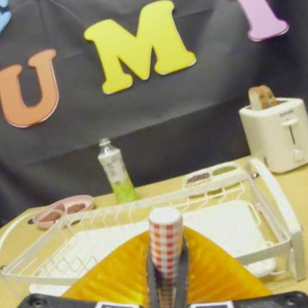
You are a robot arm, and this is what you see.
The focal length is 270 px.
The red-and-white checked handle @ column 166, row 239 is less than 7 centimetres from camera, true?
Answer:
nope
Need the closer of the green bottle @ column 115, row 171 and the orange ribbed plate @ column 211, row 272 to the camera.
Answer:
That would be the orange ribbed plate.
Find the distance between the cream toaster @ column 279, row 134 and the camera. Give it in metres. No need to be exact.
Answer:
It's 0.52 metres away.
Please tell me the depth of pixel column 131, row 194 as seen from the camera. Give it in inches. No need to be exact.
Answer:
Estimated at 27 inches.
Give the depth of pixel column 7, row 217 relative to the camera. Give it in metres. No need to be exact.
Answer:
1.05 metres, roughly.
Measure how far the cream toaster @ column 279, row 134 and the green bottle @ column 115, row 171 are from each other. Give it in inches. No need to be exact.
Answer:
Straight line: 16 inches.
